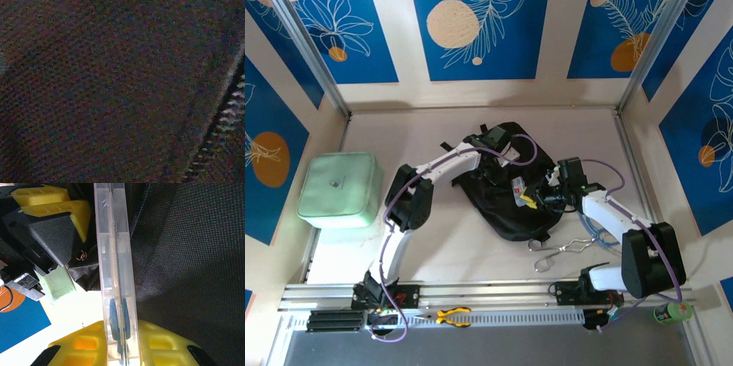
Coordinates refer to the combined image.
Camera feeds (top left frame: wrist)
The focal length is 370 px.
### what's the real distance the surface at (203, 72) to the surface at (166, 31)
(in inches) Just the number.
0.4

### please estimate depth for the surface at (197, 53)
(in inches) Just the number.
3.1

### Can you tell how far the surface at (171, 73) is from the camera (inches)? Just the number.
3.2

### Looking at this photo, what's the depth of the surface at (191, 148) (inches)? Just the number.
3.2

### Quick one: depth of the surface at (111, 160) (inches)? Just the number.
3.1

